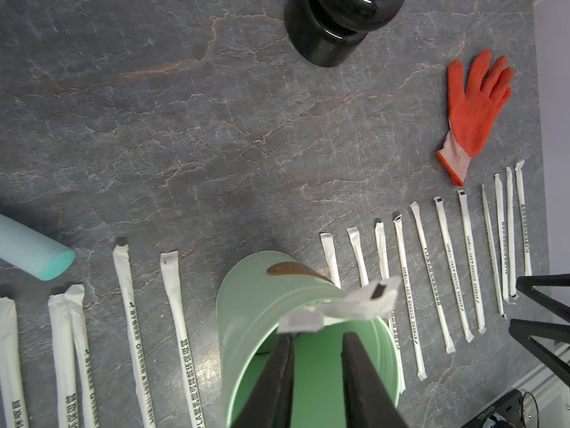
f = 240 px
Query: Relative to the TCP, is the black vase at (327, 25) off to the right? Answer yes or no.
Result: yes
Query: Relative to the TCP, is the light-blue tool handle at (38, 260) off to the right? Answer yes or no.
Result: no
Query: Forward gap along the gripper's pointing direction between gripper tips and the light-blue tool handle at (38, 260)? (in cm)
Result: 7.8 cm
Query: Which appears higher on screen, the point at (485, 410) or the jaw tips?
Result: the jaw tips
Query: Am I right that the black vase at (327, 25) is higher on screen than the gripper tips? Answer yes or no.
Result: yes
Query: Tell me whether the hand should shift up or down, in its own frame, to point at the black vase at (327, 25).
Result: up
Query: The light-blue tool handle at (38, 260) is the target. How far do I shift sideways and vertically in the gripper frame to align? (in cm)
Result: left by 20.0 cm, then down by 2.1 cm
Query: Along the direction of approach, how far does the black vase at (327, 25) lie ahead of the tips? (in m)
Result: 0.229 m
